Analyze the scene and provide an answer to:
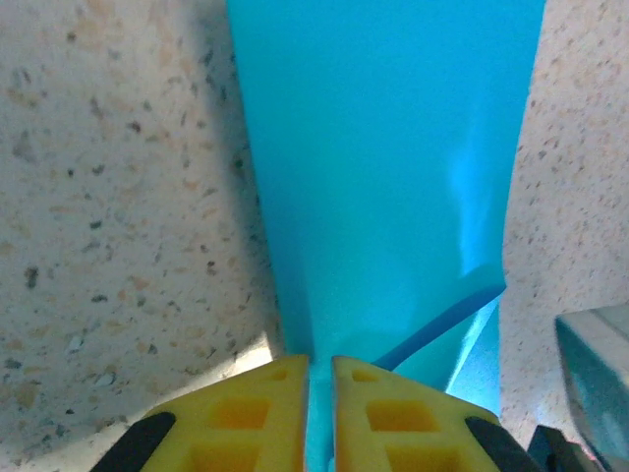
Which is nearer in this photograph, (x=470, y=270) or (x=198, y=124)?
(x=198, y=124)

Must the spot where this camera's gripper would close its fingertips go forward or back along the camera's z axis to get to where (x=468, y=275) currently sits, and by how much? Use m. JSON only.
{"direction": "forward", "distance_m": 0.032}

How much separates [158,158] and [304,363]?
2.14 inches

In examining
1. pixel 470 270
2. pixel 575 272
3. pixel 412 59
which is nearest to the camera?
pixel 412 59

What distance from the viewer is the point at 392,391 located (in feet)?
0.235

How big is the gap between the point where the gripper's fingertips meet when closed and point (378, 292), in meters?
0.027

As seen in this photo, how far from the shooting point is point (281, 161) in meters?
0.083

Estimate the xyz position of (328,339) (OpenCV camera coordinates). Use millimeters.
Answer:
(4, 27, 99)

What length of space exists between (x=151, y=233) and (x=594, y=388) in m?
0.124

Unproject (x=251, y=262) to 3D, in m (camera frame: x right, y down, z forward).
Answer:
(-0.016, 0.007, 0.097)

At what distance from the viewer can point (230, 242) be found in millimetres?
93

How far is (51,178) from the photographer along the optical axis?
7.3 cm

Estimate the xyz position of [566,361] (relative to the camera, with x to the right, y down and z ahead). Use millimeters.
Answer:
(80, 40, 120)

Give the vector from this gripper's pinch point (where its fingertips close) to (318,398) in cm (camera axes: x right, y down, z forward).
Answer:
(0.0, 0.8, 0.7)

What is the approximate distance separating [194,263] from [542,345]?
0.556 feet

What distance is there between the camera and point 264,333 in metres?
0.103

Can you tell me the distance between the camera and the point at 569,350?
115mm

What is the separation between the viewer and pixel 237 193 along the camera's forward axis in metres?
0.091

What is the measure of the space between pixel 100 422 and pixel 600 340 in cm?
12.8

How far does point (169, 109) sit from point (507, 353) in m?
0.163

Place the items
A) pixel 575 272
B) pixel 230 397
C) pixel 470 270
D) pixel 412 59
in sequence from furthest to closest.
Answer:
1. pixel 575 272
2. pixel 470 270
3. pixel 412 59
4. pixel 230 397

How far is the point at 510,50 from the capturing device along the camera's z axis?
0.384ft

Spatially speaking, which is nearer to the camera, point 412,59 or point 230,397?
point 230,397

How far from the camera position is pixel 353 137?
0.089m

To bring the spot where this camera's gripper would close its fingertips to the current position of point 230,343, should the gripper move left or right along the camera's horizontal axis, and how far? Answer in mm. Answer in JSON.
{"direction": "left", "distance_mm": 23}

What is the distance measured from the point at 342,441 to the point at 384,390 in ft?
0.049

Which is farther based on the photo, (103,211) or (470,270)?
(470,270)
